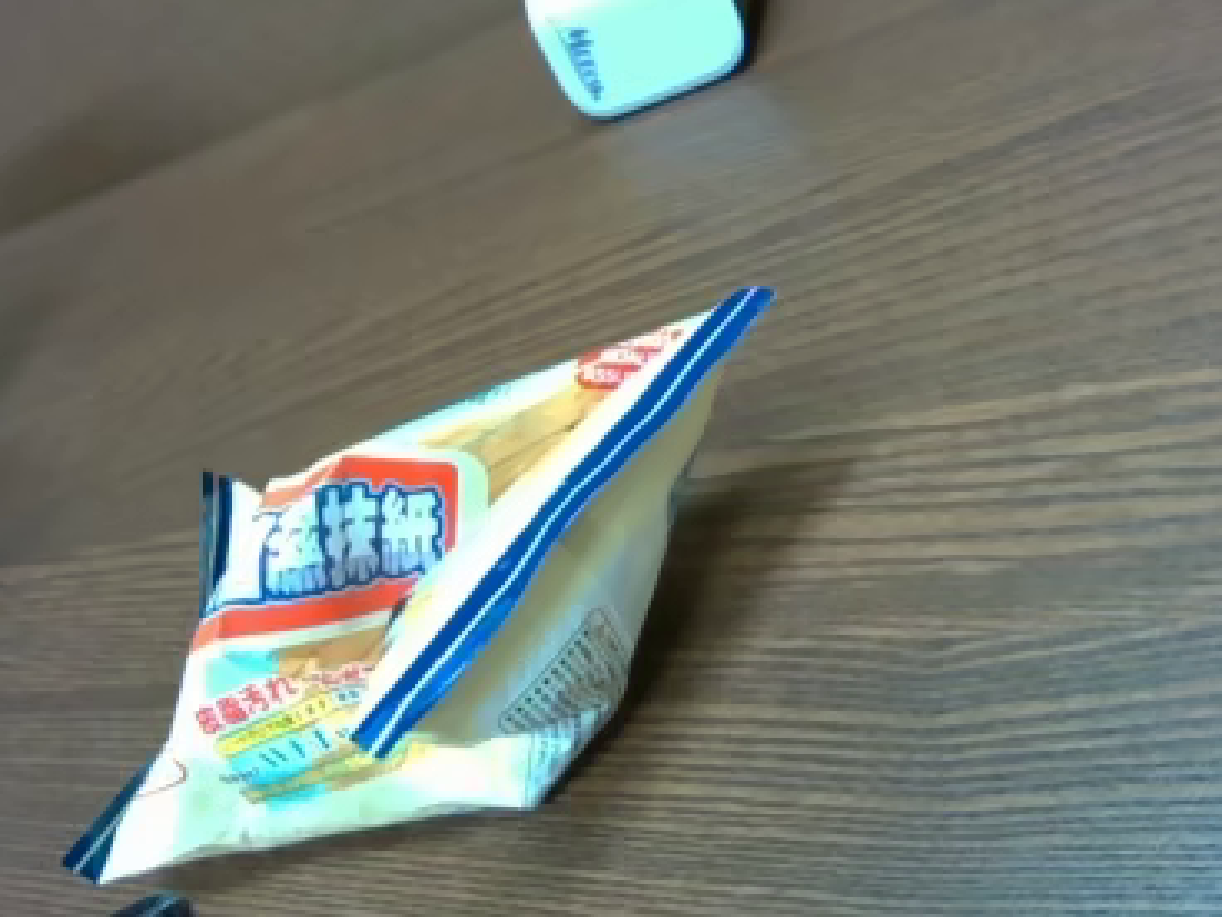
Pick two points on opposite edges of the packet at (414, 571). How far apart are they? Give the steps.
Physical size ≈ 9.7 cm
Edge pixels: (369, 441), (495, 805)
Size in the image = √((495 − 369)² + (805 − 441)²) = 385 px
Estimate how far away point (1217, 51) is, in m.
0.33
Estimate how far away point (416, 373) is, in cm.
43.3
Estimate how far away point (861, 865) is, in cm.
22.6
